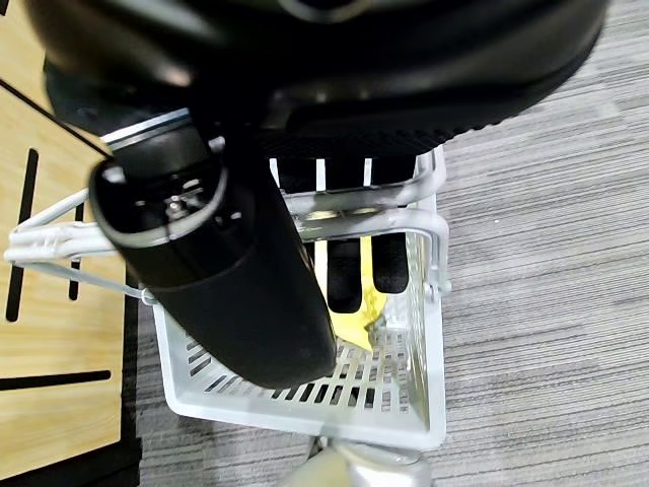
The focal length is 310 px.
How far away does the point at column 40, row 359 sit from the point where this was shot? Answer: 42.5 cm
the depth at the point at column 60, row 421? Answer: 43.0 cm
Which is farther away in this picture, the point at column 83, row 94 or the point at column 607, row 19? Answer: the point at column 607, row 19
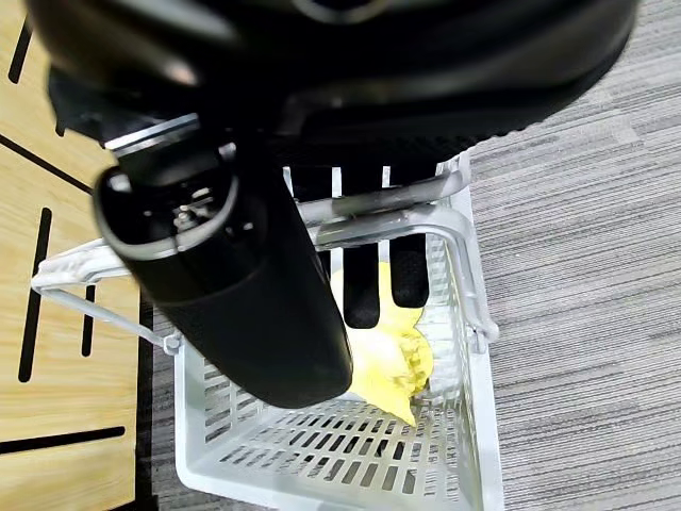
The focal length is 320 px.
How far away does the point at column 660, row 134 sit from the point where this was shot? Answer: 64.2 cm
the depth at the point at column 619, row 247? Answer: 58.5 cm
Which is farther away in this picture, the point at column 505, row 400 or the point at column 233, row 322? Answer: the point at column 505, row 400
